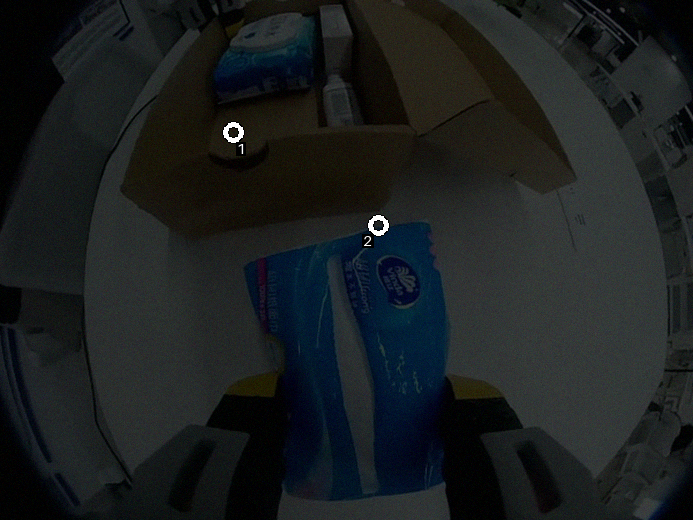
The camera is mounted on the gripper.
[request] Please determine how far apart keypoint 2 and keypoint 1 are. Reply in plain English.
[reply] Straight line: 16 centimetres.
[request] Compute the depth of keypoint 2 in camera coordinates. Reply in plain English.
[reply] I'd say 17 centimetres.
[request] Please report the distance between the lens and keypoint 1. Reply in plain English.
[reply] Estimated at 19 centimetres.
